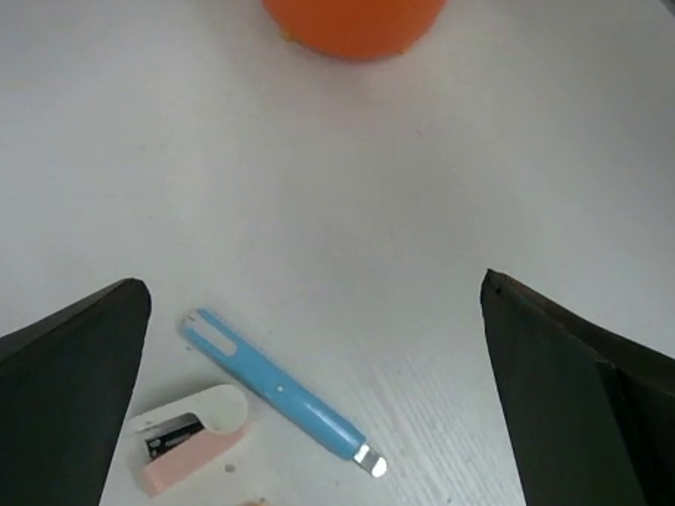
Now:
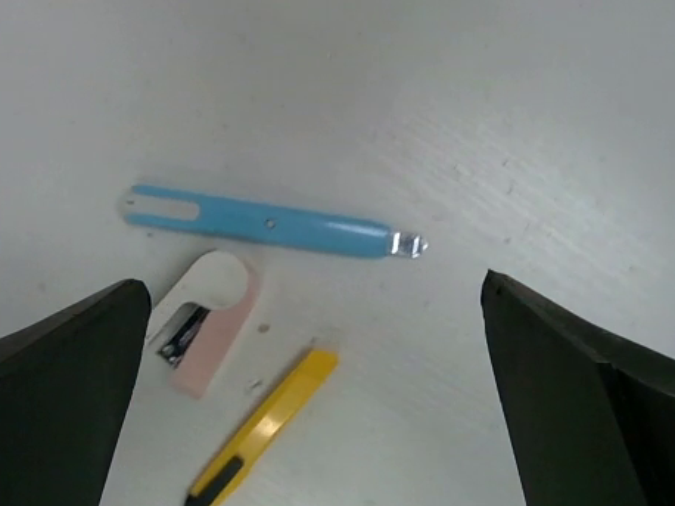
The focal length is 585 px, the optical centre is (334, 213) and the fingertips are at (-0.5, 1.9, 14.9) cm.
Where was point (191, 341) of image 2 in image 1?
[174, 446]
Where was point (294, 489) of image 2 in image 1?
out of view
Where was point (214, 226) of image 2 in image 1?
[238, 368]
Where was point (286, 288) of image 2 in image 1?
[264, 445]
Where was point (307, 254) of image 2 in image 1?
[293, 427]
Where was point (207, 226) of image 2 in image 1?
[233, 365]
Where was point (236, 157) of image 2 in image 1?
[280, 327]
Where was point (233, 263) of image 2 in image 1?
[241, 401]
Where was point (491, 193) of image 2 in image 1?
[452, 455]
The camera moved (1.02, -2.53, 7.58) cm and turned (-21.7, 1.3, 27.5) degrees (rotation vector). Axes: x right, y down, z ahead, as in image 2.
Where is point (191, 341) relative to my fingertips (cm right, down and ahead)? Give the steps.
Same point in image 1: (174, 446)
Lens distortion: small
Corrected for the turn = (174, 446) rotated by (21.7, -1.3, -27.5) degrees = (241, 267)
Parallax in y = 267 − 341 = -74 px
Pixels from centre = 267 − 213 = 54 px
Depth = (focal length × move down − pixels from centre × move ahead) ÷ parallax = (585 × (-2.53) − 54 × 7.58) ÷ (-74) = (-1480.05 − 409.32) ÷ (-74) = -1889.37 ÷ (-74) = 25.5 cm
Right of the camera = (x − centre x) × depth ÷ focal length = (191 − 334) × 25.5 ÷ 585 = -6.2 cm
Down from the camera = (y − centre y) × depth ÷ focal length = (341 − 213) × 25.5 ÷ 585 = 5.6 cm
From the fingertips = (right, down, depth) − fingertips = (-6.2, 5.6, 25.5) − (-0.5, 1.9, 14.9) = (-5.7, 3.7, 10.6) cm
Between the fingers? no
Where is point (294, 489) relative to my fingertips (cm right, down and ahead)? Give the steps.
Same point in image 1: out of view, so can't triangulate
Depth ≈ 27.7 cm
Right of the camera = (x − centre x) × depth ÷ focal length = (294 − 334) × 27.7 ÷ 585 = -1.9 cm
Down from the camera = (y − centre y) × depth ÷ focal length = (489 − 213) × 27.7 ÷ 585 = 13.1 cm
From the fingertips = (right, down, depth) − fingertips = (-1.9, 13.1, 27.7) − (-0.5, 1.9, 14.9) = (-1.4, 11.2, 12.8) cm
Between the fingers? no
